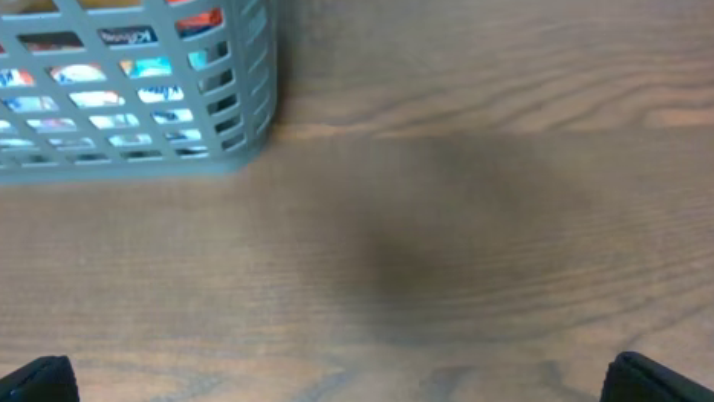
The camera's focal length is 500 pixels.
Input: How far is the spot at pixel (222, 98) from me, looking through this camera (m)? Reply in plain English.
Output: That's 0.284 m.
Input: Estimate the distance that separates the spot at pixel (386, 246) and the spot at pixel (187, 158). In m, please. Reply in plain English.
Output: Close to 0.153 m.
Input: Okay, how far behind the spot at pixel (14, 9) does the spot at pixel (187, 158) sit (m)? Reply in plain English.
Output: About 0.131 m.
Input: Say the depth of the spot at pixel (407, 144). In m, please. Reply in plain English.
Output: Maybe 0.399 m.
